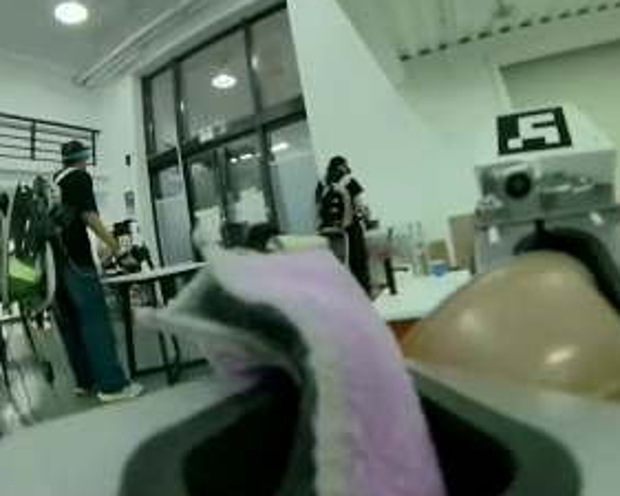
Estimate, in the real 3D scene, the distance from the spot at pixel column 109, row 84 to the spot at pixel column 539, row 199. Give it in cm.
Roughly 729.7 centimeters.
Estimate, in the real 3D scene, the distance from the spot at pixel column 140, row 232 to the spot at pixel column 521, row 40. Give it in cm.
Roughly 618.3 centimeters.
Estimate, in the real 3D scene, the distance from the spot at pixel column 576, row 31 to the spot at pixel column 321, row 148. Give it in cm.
Roughly 326.3 centimeters.
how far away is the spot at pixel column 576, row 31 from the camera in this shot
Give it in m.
The camera is 2.463 meters from the spot at pixel column 576, row 31.
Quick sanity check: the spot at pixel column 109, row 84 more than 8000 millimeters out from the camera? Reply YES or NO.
NO
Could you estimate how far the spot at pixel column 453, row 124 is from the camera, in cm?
323.3 centimeters or so.
